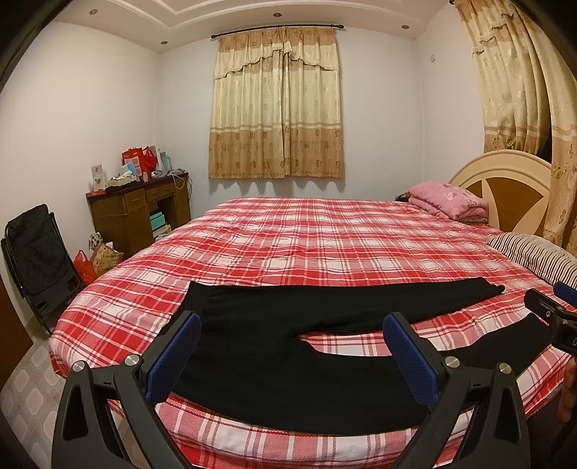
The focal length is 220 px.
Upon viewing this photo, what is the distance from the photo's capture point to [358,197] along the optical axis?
2430 mm

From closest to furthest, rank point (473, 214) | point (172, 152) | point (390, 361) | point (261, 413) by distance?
point (261, 413) → point (390, 361) → point (473, 214) → point (172, 152)

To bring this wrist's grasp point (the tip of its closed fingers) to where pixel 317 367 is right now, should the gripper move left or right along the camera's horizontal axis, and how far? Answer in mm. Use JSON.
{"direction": "right", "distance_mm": 42}

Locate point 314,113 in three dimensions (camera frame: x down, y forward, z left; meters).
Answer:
(-1.459, 2.078, -0.258)

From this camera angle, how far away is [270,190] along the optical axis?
252.0cm

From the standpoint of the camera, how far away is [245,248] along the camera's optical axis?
0.76 m

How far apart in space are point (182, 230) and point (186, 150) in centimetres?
206.2

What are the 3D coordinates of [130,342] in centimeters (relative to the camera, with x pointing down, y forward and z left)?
(17.7, 31.1, 30.3)

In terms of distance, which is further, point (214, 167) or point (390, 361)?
point (214, 167)

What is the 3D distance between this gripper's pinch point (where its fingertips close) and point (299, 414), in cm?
22.2

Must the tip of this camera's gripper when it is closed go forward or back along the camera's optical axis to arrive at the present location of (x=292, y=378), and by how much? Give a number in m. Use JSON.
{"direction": "forward", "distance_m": 0.162}

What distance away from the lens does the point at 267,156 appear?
2292 mm

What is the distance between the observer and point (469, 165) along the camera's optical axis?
125.9 centimetres

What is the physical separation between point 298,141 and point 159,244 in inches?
77.11

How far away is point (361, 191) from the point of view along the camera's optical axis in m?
2.40

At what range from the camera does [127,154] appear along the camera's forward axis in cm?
180.1

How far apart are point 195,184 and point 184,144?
56.3 centimetres

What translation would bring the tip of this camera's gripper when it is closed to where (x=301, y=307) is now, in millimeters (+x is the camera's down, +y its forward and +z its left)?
(87, 318, -22)

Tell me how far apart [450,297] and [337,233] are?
1.760ft

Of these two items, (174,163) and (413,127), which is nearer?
(413,127)

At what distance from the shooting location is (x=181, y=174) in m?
2.31

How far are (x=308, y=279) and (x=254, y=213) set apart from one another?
0.74 m

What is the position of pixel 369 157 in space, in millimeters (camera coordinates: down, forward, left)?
(-1024, 2238, -889)

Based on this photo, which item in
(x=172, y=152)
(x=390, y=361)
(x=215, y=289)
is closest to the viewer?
(x=390, y=361)

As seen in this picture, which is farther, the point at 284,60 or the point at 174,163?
the point at 174,163

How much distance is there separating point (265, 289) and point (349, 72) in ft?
8.53

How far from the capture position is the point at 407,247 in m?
0.77
